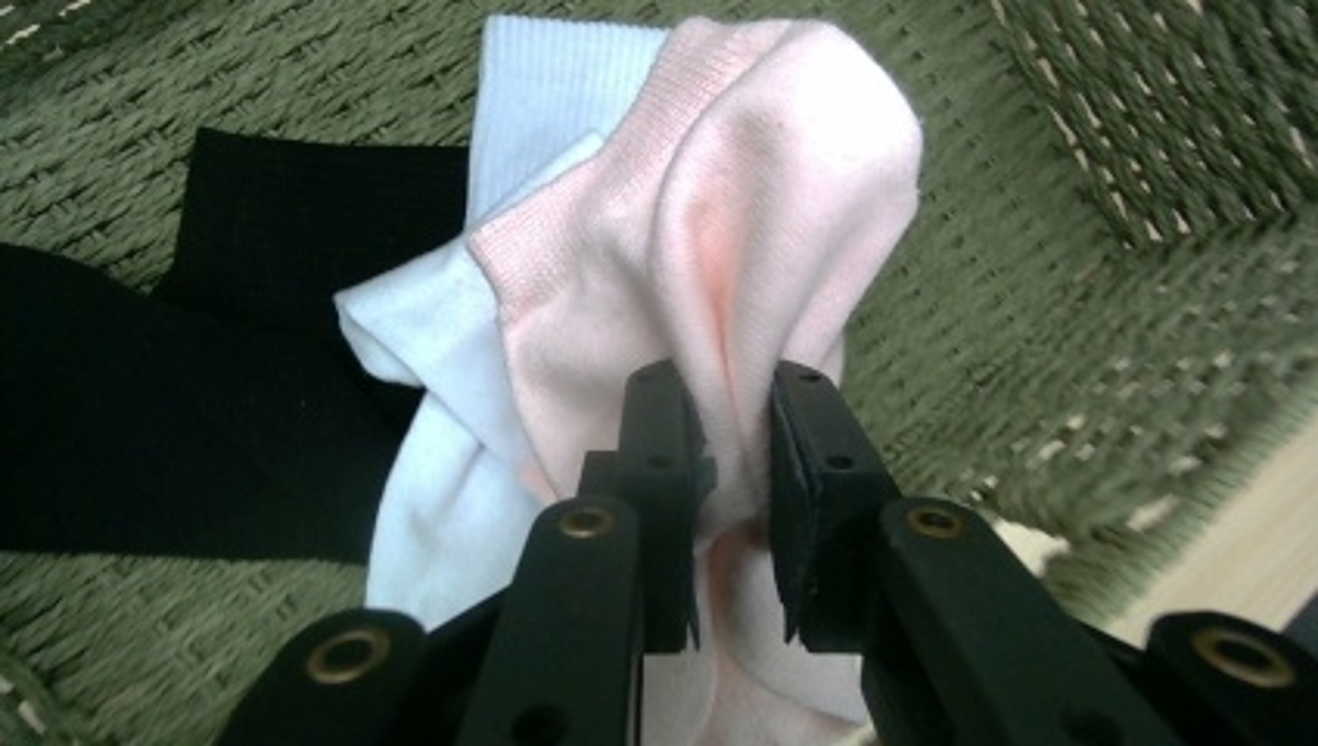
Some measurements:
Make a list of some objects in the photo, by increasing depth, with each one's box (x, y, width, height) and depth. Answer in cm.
- black sock: [0, 134, 466, 429]; 17.4 cm
- green woven basket: [0, 0, 1318, 743]; 23.1 cm

